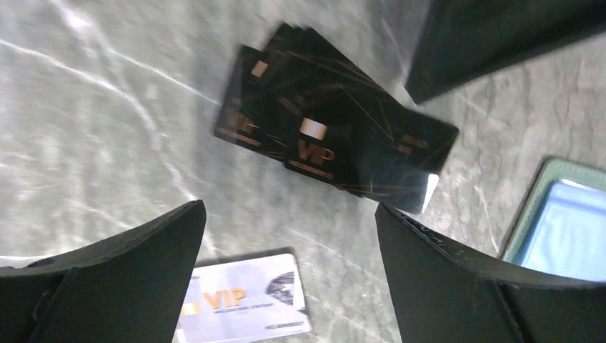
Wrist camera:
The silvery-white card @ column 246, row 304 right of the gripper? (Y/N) N.
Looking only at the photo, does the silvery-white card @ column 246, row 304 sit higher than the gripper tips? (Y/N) N.
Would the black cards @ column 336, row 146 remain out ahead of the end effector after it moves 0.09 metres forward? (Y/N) N.
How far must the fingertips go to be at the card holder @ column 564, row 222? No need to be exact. The separation between the fingertips and the card holder @ column 564, row 222 measures 0.15 metres.
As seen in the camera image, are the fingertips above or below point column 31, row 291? In the camera image, the fingertips are above point column 31, row 291.
